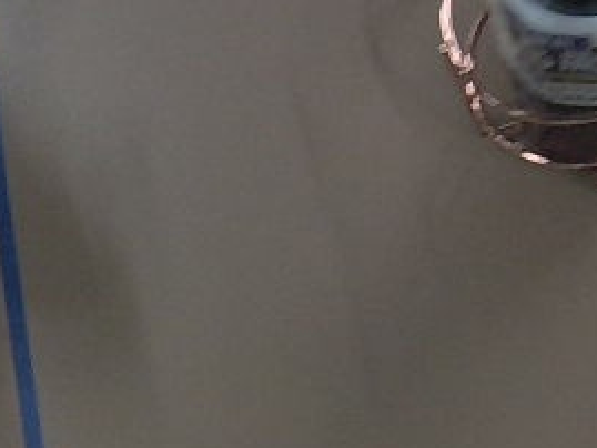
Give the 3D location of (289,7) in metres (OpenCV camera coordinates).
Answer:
(-0.004, -0.105, 0.516)

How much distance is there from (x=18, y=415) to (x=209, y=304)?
112 mm

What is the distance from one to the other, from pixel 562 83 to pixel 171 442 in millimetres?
261

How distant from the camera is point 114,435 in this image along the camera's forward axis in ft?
1.632

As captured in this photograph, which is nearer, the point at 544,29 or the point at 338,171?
the point at 544,29

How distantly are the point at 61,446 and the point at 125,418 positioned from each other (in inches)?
1.43

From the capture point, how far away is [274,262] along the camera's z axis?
491 millimetres

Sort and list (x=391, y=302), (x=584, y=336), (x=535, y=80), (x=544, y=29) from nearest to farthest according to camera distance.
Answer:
(x=544, y=29) → (x=535, y=80) → (x=584, y=336) → (x=391, y=302)

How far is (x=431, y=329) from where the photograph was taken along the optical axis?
1.519 ft

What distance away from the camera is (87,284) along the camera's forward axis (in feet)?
1.697

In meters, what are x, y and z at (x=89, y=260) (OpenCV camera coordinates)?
(-0.103, 0.019, 0.520)

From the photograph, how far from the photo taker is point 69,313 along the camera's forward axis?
0.517 metres

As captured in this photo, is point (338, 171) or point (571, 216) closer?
point (571, 216)

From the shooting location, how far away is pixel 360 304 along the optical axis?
0.475 metres

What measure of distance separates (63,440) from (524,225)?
0.802 ft

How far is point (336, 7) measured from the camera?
50.9cm

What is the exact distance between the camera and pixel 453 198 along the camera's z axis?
0.472 meters

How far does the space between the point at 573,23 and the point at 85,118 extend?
1.009ft

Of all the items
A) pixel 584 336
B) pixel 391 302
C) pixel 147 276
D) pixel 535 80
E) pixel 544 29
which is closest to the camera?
pixel 544 29

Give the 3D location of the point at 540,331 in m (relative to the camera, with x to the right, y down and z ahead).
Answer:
(0.107, 0.047, 0.449)

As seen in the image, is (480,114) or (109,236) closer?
(480,114)

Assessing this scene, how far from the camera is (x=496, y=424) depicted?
44.6 centimetres

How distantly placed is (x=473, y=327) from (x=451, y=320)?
1.1cm
